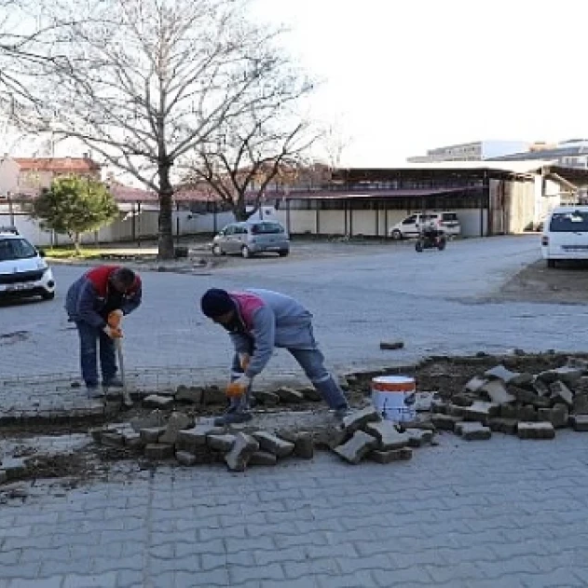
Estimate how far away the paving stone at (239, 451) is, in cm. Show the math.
Opposite edges: (249, 434), (233, 471)
Physical size: about 26.1 cm
Apparent size = sqrt((249 - 233)^2 + (471 - 434)^2) = 40 px
Focal length: about 800 px
Depth = focal length * physical size / apparent size = 800 * 26.1 / 40 = 522.0 cm
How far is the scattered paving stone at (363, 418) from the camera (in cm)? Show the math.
Opposite edges: (341, 422), (379, 413)
Physical size: about 27.1 cm
Apparent size = sqrt((379 - 341)^2 + (422 - 413)^2) = 39 px
Depth = focal length * physical size / apparent size = 800 * 27.1 / 39 = 555.9 cm
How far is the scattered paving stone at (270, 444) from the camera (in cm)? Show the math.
Opposite edges: (251, 434), (292, 453)
Physical size: about 29.8 cm
Apparent size = sqrt((292 - 251)^2 + (453 - 434)^2) = 45 px
Depth = focal length * physical size / apparent size = 800 * 29.8 / 45 = 529.8 cm
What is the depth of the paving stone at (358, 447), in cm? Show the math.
Opposite edges: (342, 460), (372, 435)
Physical size: about 26.1 cm
Apparent size = sqrt((372 - 342)^2 + (460 - 435)^2) = 39 px
Depth = focal length * physical size / apparent size = 800 * 26.1 / 39 = 535.4 cm
